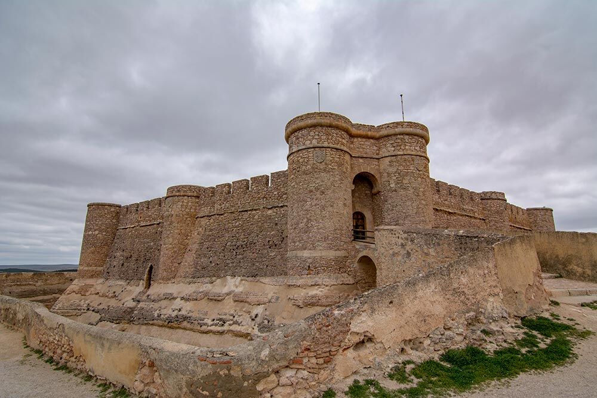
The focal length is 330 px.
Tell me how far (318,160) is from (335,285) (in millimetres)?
4564

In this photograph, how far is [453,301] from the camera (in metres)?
5.86

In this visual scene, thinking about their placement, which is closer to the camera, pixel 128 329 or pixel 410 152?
pixel 410 152

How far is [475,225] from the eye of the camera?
18.5 meters

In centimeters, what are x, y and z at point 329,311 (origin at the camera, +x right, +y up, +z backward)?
(49, -177, -521)

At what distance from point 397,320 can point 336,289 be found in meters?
6.01

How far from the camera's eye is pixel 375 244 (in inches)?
389

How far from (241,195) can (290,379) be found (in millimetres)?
12210

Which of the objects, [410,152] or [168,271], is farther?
[168,271]

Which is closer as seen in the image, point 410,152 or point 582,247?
point 582,247

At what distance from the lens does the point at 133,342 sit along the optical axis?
20.4ft

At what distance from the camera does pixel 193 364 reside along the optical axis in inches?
190

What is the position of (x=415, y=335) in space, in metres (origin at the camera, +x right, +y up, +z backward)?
(1.92, -2.25, -5.43)

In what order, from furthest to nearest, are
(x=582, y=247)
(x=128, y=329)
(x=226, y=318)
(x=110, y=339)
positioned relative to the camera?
(x=128, y=329) → (x=226, y=318) → (x=582, y=247) → (x=110, y=339)

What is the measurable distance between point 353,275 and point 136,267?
14811 mm

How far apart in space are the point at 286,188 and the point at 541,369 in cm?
1088

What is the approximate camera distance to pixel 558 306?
283 inches

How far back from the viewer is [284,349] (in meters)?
4.77

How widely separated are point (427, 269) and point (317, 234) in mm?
4281

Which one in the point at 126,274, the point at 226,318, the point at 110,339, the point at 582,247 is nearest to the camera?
the point at 110,339

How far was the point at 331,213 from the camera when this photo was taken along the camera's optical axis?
11.8 m

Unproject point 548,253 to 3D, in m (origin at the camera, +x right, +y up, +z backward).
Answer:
(8.59, -1.89, -11.37)

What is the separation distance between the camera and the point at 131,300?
60.1ft
